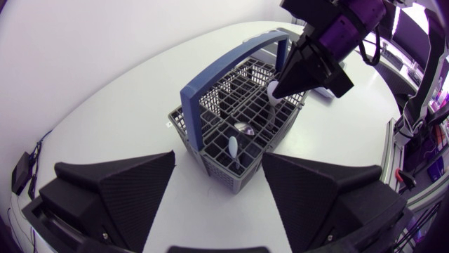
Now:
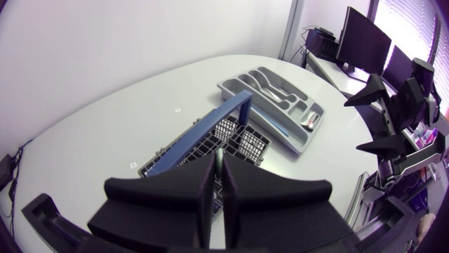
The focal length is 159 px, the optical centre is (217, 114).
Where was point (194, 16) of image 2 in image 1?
out of view
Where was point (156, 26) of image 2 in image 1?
out of view
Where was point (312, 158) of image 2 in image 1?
[343, 104]
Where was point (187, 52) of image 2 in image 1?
[205, 21]
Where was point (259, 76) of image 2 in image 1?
hidden
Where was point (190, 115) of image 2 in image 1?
hidden
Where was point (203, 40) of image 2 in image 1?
[218, 9]
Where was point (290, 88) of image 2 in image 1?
hidden
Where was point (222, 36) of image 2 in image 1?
[235, 5]
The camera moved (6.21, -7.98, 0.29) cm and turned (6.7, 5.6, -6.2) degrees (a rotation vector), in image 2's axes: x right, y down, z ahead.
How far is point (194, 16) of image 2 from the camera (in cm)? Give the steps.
Same point in image 1: out of view, so can't triangulate
Estimated depth ≈ 61.8 cm
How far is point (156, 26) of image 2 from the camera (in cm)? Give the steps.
Same point in image 1: out of view, so can't triangulate
Estimated depth ≈ 53.6 cm
